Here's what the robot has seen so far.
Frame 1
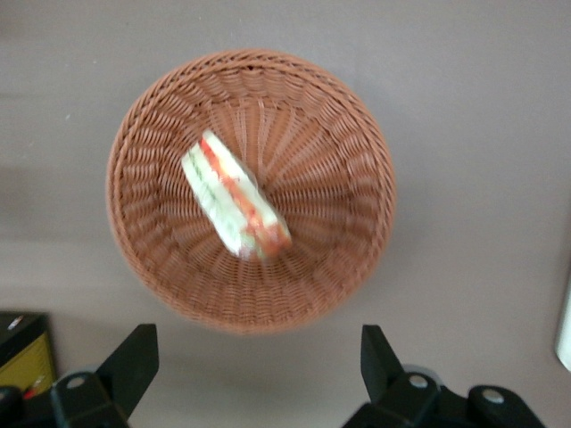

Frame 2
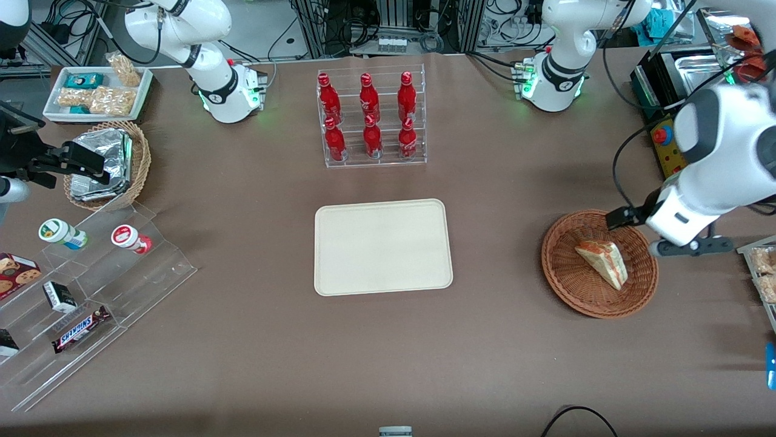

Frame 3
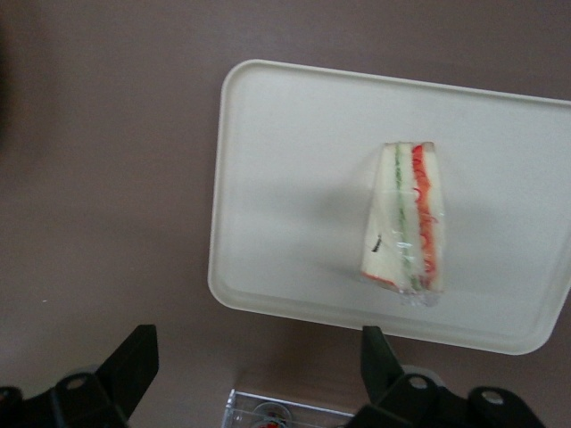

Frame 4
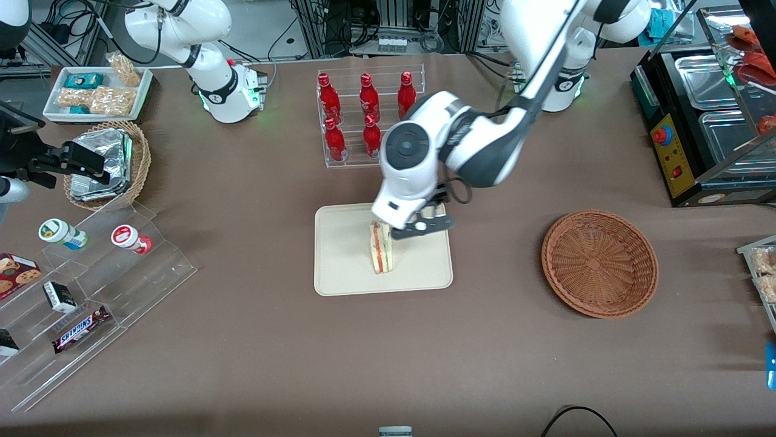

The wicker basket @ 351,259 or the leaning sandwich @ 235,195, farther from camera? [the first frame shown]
wicker basket
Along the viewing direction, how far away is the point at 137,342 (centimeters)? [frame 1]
12.8
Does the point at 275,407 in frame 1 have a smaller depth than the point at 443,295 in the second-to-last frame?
no
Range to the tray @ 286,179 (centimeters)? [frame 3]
35.7
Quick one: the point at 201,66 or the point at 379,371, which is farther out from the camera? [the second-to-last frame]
point at 201,66
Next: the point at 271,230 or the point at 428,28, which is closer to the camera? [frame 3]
point at 428,28
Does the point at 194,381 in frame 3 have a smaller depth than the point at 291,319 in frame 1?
no
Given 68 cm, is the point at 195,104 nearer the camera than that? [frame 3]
yes
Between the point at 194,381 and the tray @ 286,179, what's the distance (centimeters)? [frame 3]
29.2
